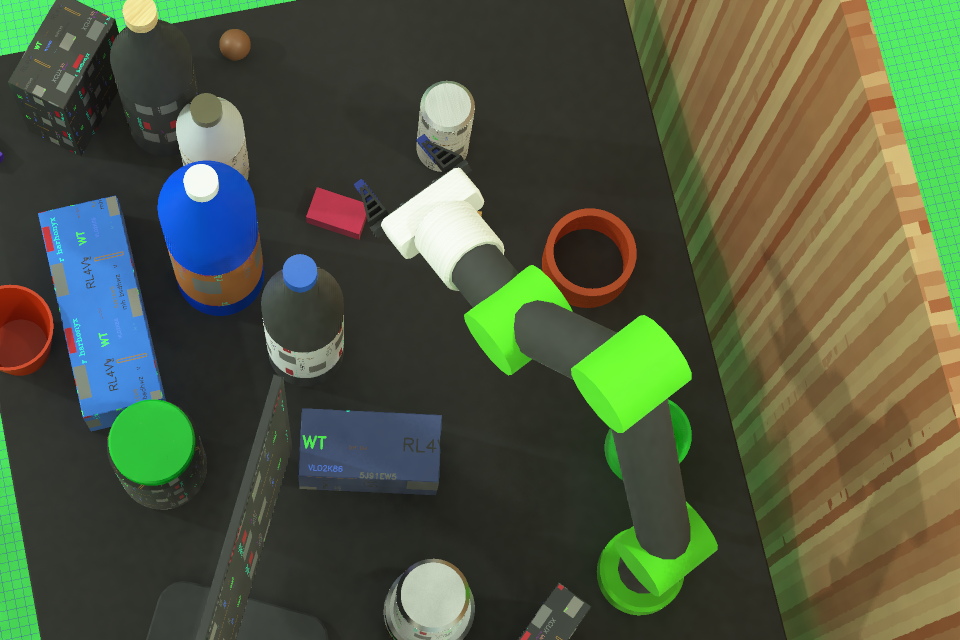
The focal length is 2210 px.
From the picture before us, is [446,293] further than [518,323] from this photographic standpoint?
Yes

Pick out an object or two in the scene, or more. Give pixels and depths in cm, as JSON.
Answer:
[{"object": "can", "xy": [446, 119], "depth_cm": 213.8}]

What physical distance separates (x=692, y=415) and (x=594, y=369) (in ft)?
1.843

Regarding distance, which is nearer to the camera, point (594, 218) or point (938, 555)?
point (938, 555)

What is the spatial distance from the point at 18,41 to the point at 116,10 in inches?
5.40

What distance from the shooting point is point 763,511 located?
2.326m

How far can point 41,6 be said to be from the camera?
9.767ft

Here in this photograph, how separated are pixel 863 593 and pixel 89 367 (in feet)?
2.497

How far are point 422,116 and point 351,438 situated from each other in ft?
1.048

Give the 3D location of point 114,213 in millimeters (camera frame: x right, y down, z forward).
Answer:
(-358, -104, 2164)

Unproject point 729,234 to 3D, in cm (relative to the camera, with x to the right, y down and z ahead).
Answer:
(25.1, -8.6, 222.2)

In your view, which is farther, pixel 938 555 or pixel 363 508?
pixel 363 508

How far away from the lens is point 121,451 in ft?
6.685

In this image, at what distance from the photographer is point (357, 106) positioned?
2277mm

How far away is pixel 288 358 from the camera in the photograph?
2093 millimetres

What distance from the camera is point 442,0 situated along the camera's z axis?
7.582ft

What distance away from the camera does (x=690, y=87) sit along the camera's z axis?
226.2 centimetres

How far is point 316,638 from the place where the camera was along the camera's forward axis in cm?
213.4
